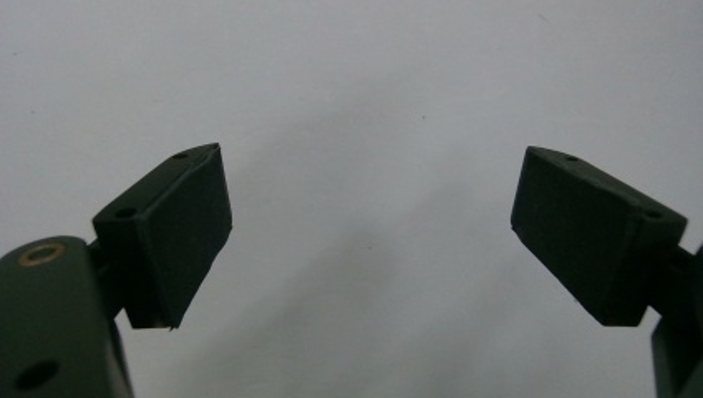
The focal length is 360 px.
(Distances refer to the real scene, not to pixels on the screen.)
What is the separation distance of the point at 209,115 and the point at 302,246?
84 millimetres

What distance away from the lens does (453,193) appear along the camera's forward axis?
0.151 m

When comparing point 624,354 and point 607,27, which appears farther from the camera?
point 607,27

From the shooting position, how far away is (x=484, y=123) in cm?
16.3

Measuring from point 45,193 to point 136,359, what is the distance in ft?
0.309

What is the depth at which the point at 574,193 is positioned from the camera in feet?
0.262

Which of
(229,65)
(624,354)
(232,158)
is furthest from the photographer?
(229,65)

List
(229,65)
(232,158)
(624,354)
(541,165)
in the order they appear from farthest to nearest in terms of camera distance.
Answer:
(229,65) > (232,158) > (624,354) > (541,165)

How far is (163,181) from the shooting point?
7.7 cm

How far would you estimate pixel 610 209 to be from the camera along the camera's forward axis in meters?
0.071

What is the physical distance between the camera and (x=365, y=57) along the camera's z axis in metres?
0.184

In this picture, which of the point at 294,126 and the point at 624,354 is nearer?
the point at 624,354

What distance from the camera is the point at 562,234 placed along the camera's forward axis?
8.4cm

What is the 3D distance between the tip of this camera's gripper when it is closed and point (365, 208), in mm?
44

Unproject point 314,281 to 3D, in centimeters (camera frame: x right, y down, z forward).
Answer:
(-1.5, 3.2, 14.0)

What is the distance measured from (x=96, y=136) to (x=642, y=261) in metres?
0.216

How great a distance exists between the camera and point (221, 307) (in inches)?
5.46

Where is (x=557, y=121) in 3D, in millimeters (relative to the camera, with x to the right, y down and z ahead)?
(93, -35, 161)

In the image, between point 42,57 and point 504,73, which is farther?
point 42,57

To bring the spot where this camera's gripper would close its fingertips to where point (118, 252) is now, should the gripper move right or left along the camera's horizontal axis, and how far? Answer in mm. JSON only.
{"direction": "left", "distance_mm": 48}

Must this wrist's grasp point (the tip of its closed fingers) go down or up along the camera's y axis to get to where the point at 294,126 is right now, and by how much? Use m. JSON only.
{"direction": "up", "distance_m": 0.029}

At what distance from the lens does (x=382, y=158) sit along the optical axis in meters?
0.160

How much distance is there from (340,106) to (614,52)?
13.6cm

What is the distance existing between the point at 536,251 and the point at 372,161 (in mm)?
82

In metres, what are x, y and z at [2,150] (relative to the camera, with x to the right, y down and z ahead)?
(-0.173, -0.024, 0.178)

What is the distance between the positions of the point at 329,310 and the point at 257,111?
0.100 metres

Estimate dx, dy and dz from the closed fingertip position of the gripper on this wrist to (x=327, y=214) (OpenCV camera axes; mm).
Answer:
(-15, 11, 43)
